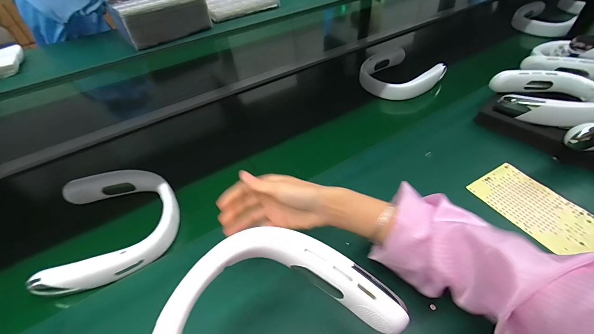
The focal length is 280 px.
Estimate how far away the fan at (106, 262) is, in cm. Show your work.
Endpoints: (26, 280), (172, 244)
Actual size ≈ 25.4 cm
Size in pixels = √((172 - 26)² + (280 - 244)²) = 150 px
Distance = focal length × actual size / size in pixels = 280 × 25.4 / 150 = 47.4 cm
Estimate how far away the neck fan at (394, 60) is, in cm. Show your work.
Endpoints: (363, 61), (433, 87)
Actual size ≈ 20.3 cm
Size in pixels = √((433 - 363)² + (87 - 61)²) = 75 px
Distance = focal length × actual size / size in pixels = 280 × 20.3 / 75 = 75.8 cm
